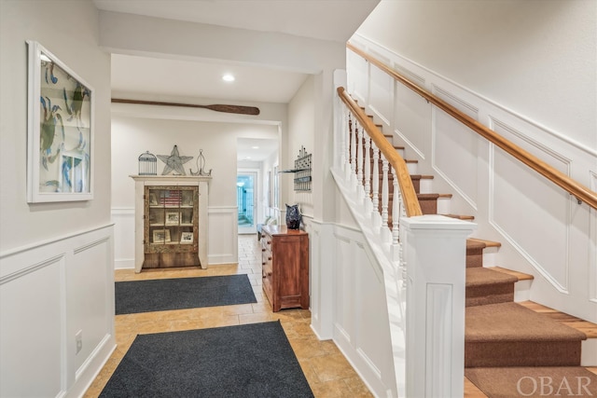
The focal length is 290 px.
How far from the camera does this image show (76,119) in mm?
1764

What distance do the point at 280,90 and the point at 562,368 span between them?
11.7 ft

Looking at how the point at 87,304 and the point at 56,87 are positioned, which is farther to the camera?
the point at 87,304

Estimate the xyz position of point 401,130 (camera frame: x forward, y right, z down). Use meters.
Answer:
(3.16, 1.13, -0.74)

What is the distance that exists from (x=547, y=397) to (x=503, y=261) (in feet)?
3.20

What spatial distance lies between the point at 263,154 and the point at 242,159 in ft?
5.32

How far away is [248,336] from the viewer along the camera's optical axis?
257 cm

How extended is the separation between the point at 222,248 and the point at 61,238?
3528 mm

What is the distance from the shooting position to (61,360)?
1.59 metres

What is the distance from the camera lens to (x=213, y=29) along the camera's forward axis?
2316mm

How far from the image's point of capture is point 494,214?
7.11 ft

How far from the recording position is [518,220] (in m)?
2.00

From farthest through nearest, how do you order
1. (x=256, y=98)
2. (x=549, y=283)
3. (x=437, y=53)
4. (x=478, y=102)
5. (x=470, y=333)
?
(x=256, y=98) → (x=437, y=53) → (x=478, y=102) → (x=549, y=283) → (x=470, y=333)

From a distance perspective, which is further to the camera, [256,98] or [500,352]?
[256,98]

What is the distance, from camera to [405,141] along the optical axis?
3.10 m

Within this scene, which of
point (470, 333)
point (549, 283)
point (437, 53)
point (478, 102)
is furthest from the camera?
point (437, 53)

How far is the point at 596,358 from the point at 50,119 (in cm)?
308

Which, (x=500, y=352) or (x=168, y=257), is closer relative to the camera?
(x=500, y=352)

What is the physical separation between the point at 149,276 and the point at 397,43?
462 centimetres

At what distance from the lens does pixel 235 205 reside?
5.12 metres

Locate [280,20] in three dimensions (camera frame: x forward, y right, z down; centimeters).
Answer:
(227, -14, -140)

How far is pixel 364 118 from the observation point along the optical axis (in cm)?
201

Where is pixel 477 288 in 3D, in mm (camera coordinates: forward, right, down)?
(1812, 1119, 561)
